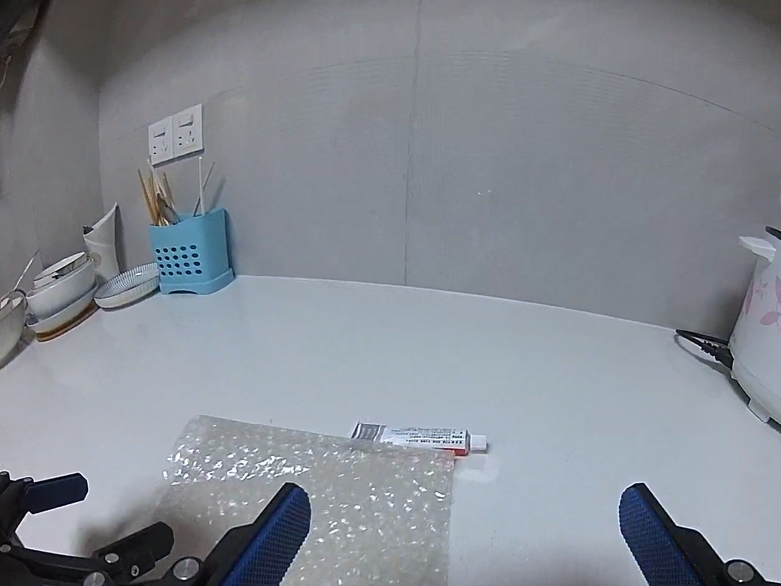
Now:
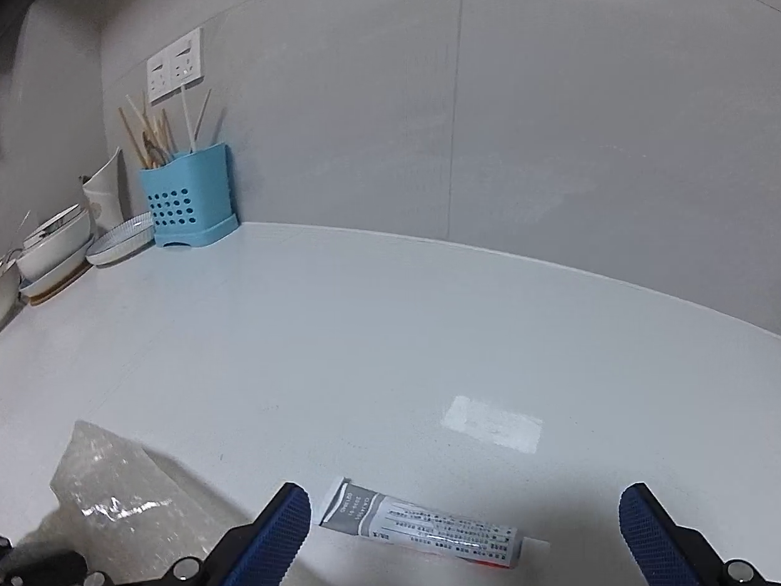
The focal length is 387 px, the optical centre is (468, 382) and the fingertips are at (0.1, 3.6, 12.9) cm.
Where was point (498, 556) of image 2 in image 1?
[457, 442]
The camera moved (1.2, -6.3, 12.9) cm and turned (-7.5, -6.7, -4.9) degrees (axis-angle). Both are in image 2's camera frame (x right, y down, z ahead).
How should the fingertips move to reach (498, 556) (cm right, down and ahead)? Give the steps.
Match in image 1: (457, 442)
Lens distortion: too large to triangulate
Depth by eye ≈ 15.2 cm
Right of the camera ≈ 1.3 cm
Down from the camera ≈ 7.4 cm
Offset = (right, down, depth) - fingertips = (1.3, 7.4, 15.2) - (0.1, 3.6, 12.9) = (1.2, 3.8, 2.3) cm
Would closing now pinch that exact spot? no
